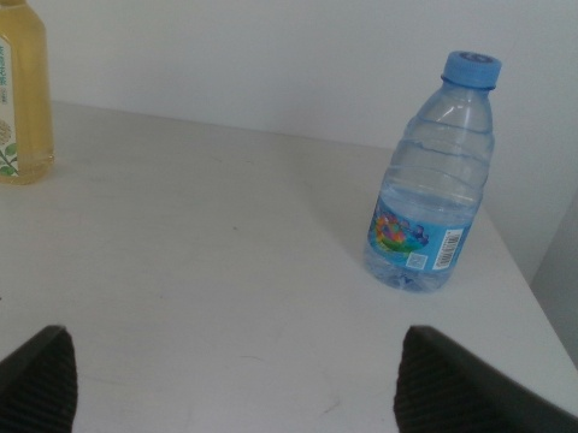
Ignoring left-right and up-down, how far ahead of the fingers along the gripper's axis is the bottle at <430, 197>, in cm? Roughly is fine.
24 cm.
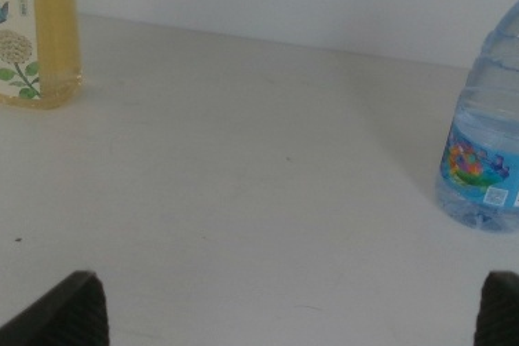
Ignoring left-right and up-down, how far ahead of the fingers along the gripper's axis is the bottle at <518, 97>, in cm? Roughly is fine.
24 cm.
